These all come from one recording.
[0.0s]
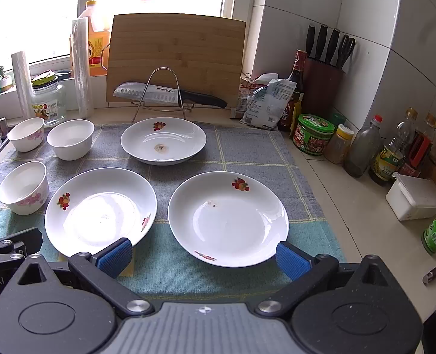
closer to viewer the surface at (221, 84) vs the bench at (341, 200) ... the bench at (341, 200)
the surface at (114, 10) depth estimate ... 50.1 centimetres
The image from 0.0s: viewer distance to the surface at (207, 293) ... 28.2 centimetres
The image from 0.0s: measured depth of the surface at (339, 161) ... 54.9 centimetres
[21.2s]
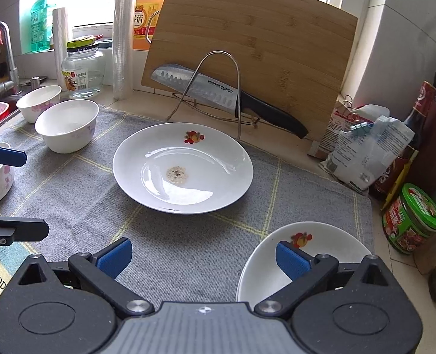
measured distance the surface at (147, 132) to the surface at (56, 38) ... 42.4 centimetres
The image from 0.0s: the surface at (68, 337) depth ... 3.4 centimetres
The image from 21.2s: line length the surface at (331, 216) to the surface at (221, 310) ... 29.6 centimetres
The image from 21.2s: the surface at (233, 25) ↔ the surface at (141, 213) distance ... 33.4 centimetres
